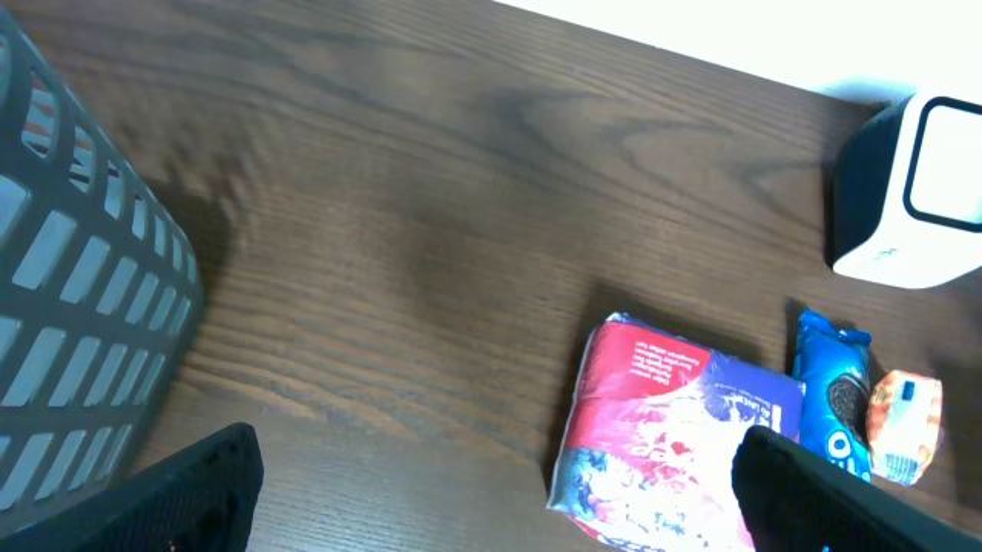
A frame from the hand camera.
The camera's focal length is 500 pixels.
Operator: Is the basket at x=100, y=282 leftward or rightward of the gripper? Return JSON.
Robot: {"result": "left"}
Operator: Along the approach direction, how far is the blue biscuit packet past the fingertips, in cm? Return JSON.
Robot: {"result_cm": 21.0}
Operator: Camera-to-basket range, in cm? Return JSON.
Robot: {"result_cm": 22.4}
